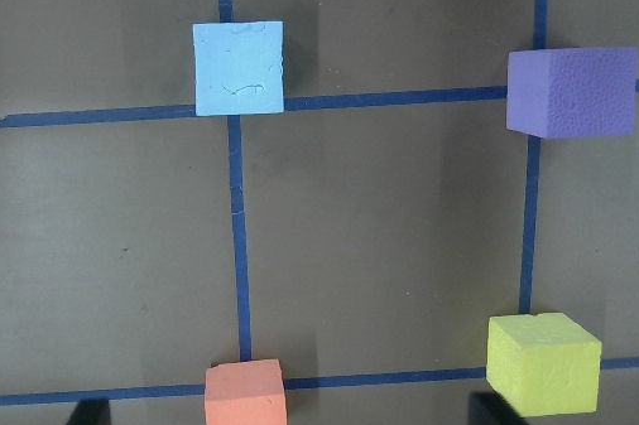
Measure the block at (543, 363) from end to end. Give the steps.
True size ≈ 8.0 cm
Edges: (543, 314), (543, 414)
Apparent size = 414 − 314 = 100 px
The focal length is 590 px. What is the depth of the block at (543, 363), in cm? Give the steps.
Depth = focal length × true size ÷ apparent size = 590 × 8.0 ÷ 100 = 47.2 cm
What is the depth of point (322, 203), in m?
0.472
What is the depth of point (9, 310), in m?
0.488
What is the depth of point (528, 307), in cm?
49.3
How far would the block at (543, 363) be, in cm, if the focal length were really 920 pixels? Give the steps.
Depth = focal length × true size ÷ apparent size = 920 × 8.0 ÷ 100 = 73.6 cm
